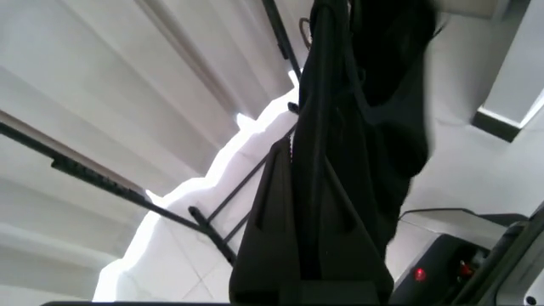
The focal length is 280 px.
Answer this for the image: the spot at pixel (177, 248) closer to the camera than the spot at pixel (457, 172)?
no
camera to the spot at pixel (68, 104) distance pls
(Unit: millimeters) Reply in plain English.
From the lens, the spot at pixel (68, 104) is about 868mm away.
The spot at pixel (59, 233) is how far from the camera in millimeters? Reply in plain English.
The spot at pixel (59, 233) sits 1090mm from the camera.
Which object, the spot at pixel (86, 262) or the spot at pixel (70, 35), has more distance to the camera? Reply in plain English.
Between the spot at pixel (86, 262) and the spot at pixel (70, 35), the more distant from the lens is the spot at pixel (86, 262).
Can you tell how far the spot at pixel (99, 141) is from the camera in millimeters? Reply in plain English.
The spot at pixel (99, 141) sits 1007mm from the camera.
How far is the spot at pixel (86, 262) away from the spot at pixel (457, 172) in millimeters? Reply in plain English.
The Euclidean distance from the spot at pixel (86, 262) to the spot at pixel (457, 172) measures 1602mm.
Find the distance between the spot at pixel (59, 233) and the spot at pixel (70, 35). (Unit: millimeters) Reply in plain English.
distance from the spot at pixel (59, 233) to the spot at pixel (70, 35) is roughly 774mm
